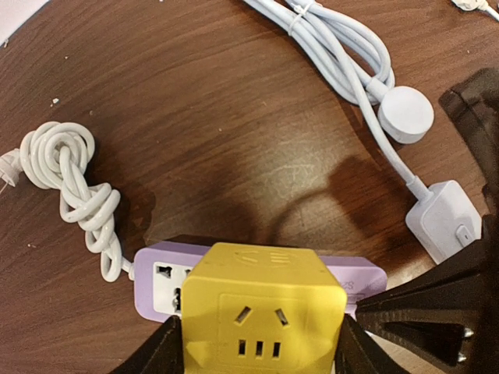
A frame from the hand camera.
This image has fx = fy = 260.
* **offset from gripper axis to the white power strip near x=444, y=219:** right: 124 millimeters, up: 12 millimeters
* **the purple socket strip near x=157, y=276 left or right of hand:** left
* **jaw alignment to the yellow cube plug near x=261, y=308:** right: 1 millimeter, up: 16 millimeters
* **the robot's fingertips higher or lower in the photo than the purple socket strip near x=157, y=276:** lower
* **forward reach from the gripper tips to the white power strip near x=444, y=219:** 63 millimeters
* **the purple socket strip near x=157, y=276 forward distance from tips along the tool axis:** 51 millimeters
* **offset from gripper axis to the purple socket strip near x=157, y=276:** left: 63 millimeters, down: 20 millimeters
